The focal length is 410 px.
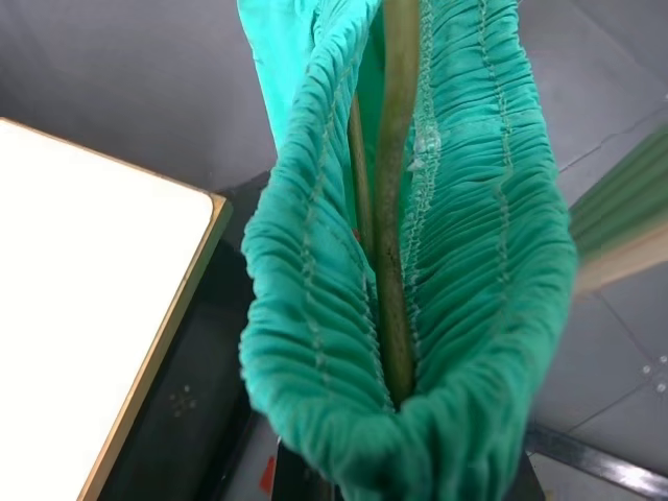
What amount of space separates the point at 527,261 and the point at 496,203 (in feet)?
0.051

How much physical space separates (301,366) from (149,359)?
10.82 inches

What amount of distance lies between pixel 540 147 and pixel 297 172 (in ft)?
0.189

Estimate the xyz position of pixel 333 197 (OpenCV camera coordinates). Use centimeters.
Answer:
(0.1, -1.0, 7.7)

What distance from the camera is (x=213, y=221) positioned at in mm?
331

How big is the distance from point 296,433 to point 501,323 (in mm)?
41

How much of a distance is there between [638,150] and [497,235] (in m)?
0.158

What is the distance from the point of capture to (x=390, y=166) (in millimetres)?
98

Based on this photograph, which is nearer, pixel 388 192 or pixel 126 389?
pixel 388 192

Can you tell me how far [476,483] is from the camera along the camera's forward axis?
2.45 inches

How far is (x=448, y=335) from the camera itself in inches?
3.13

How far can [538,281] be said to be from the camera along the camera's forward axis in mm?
76

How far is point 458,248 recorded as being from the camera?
8.7cm

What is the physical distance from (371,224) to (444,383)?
1.54 inches

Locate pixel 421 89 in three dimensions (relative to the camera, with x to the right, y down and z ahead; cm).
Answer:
(2.6, -4.5, 11.5)

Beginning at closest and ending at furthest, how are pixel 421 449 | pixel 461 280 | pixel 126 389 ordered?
pixel 421 449 → pixel 461 280 → pixel 126 389

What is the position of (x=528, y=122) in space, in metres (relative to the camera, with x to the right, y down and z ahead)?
(0.048, -0.030, 0.098)

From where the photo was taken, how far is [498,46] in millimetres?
106

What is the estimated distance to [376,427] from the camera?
0.060 meters

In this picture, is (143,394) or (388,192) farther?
(143,394)

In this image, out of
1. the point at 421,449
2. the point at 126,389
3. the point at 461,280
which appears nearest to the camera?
the point at 421,449

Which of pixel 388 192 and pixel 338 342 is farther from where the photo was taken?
pixel 388 192

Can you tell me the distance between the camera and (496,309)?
0.077 m
